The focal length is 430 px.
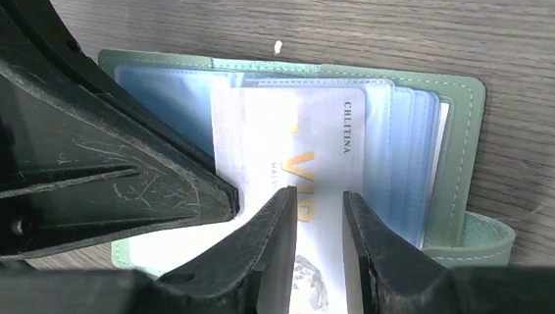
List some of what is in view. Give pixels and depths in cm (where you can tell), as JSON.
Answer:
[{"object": "thin white rectangular credit card", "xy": [323, 143], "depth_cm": 15.0}, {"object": "bluish see-through pockets", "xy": [411, 162]}]

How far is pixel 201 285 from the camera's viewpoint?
0.071 meters

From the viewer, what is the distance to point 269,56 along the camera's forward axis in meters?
0.174

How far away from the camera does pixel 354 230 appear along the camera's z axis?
105 mm

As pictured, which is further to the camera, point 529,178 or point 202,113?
point 202,113

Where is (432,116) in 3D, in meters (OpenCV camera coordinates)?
(0.049, -0.013, 0.130)

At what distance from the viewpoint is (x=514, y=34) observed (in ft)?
0.381

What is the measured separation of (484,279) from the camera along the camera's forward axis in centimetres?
3.2

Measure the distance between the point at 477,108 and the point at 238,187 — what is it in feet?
0.297

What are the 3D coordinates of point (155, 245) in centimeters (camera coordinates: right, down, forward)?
(-5.5, 4.1, 20.1)

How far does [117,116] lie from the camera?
0.492 feet

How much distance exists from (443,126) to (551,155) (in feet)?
0.105

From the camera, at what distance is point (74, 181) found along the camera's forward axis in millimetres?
150

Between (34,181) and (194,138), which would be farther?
(194,138)

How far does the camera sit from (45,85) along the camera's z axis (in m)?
0.138

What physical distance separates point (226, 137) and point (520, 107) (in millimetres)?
101

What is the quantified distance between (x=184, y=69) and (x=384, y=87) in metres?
0.087

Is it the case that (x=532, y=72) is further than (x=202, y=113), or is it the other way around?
(x=202, y=113)
